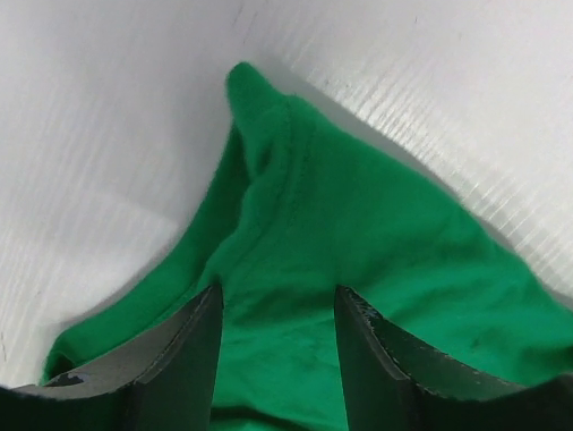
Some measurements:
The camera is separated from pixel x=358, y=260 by 0.16 m.
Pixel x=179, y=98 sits 0.14 m from the camera.
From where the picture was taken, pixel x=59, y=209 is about 0.15 m away.
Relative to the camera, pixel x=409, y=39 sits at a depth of 0.13 m.
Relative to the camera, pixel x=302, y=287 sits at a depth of 0.16 m.
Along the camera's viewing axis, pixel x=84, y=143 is 0.14 m out.
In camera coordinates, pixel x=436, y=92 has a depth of 0.14 m.
